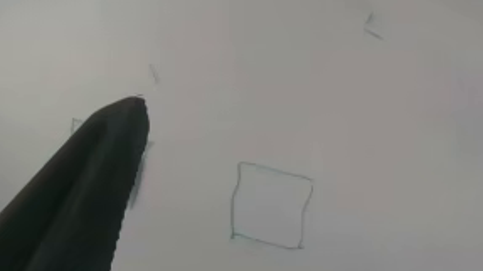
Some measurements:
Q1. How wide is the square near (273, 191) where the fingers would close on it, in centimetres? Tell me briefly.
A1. Something like 4.6 cm.

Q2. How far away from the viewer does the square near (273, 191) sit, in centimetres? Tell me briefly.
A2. Maybe 35.8 cm.

